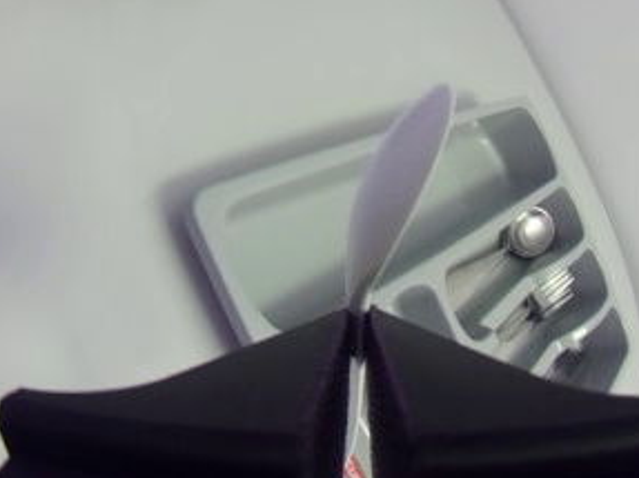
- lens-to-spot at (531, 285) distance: 406 millimetres.
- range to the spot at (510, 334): 393 millimetres.
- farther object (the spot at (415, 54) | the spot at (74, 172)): The spot at (415, 54).
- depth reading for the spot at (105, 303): 227 millimetres.
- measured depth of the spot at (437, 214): 394 millimetres.
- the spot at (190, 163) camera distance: 277 millimetres.
